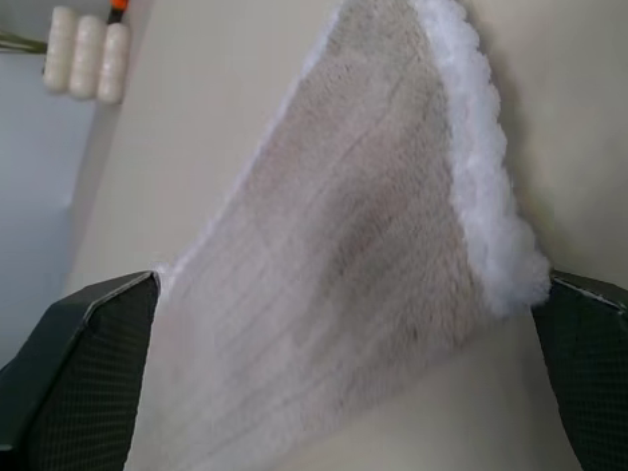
The z-distance from the camera to pixel (488, 431) is 10 cm.
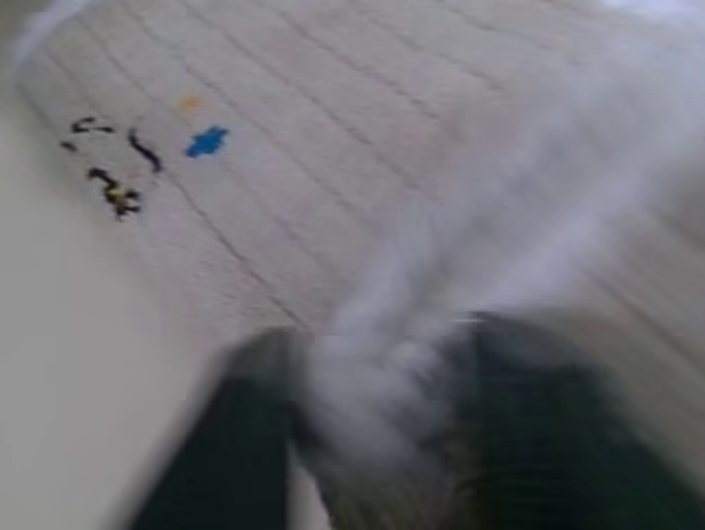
The z-distance from the camera to pixel (615, 227) is 10 cm.
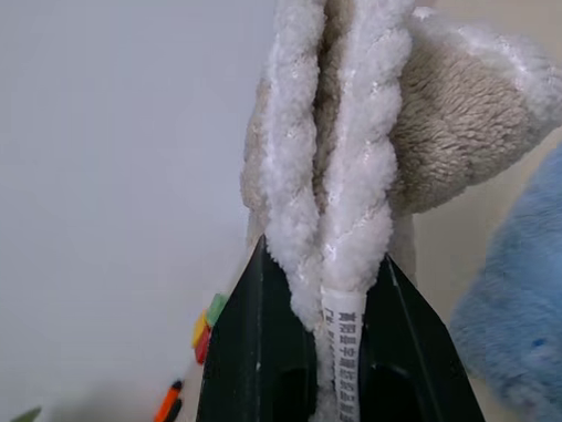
The z-distance from the camera to pixel (552, 383) is 15 cm.
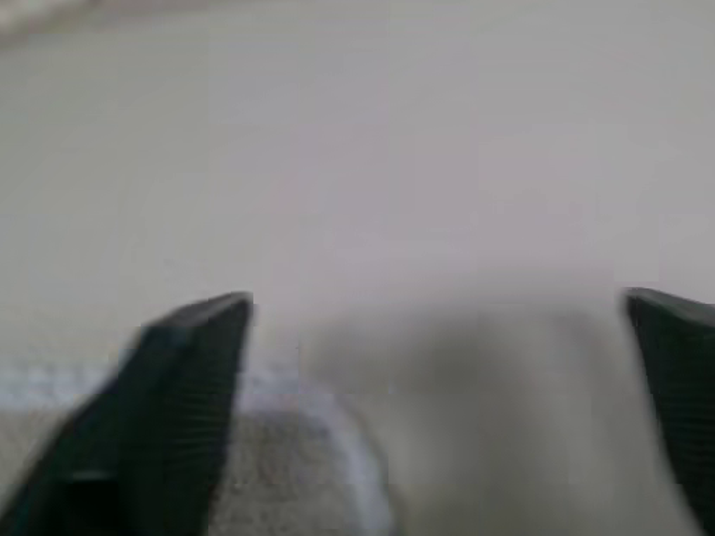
The z-distance from the camera to pixel (555, 531) is 9 cm.
